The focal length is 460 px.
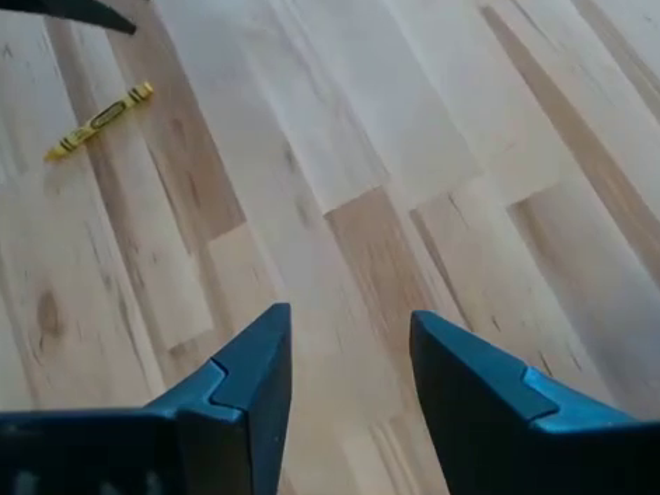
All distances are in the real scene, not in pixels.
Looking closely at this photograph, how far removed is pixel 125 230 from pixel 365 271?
162 mm

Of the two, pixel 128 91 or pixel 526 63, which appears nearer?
pixel 526 63

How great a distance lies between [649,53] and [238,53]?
0.237 m

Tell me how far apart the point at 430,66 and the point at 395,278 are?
0.126 meters

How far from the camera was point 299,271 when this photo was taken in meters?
0.267

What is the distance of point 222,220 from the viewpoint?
0.928 ft

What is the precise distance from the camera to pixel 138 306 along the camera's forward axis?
0.286m

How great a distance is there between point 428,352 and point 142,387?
0.237 m

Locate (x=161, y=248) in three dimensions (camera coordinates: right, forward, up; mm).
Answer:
(-108, 289, -1)

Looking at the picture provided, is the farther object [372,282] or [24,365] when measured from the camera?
[24,365]

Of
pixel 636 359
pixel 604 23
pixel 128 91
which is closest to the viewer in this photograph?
pixel 636 359

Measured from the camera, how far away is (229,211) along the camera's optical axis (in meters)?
0.283

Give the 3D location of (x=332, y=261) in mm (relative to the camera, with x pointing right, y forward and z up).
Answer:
(1, 263, -8)

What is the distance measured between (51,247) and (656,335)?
363mm

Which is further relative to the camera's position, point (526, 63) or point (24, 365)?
point (24, 365)

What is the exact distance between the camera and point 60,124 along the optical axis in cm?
32.3

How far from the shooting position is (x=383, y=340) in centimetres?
25.0

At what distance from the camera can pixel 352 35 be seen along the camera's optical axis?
283 millimetres

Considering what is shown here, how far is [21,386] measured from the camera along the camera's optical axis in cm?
29.6

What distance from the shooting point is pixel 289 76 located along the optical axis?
0.288 m

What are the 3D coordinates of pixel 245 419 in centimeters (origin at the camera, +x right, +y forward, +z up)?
(-1.1, 6.0, -2.3)

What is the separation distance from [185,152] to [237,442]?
0.268m

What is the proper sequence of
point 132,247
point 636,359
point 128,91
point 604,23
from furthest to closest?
point 128,91 → point 132,247 → point 604,23 → point 636,359
